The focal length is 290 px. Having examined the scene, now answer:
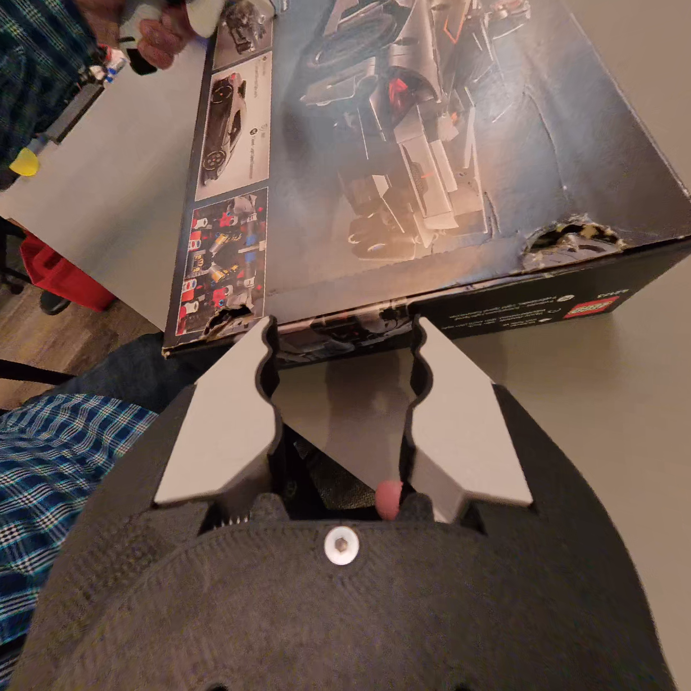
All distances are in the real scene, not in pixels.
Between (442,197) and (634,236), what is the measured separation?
81 millimetres

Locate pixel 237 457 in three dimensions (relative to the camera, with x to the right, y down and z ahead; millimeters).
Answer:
(-25, 26, 68)

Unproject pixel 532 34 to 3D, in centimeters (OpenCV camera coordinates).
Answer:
(10.7, -17.7, 16.5)

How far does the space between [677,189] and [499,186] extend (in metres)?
0.065

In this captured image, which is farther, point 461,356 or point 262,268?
point 262,268

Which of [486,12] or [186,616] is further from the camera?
[486,12]

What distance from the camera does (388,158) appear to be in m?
0.171

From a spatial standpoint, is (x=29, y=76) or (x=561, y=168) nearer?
(x=561, y=168)

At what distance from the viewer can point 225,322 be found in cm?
16.8

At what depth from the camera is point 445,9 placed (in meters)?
0.195

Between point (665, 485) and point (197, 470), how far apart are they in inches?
8.18

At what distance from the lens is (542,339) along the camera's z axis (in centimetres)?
17.8

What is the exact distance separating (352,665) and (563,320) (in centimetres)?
20.0

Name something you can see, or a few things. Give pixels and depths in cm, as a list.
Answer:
- box (317, 180): 18.3 cm

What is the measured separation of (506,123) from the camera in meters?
0.152

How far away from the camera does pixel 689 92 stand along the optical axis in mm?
197

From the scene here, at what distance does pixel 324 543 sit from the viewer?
5.0 centimetres

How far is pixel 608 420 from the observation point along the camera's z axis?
15.5 cm
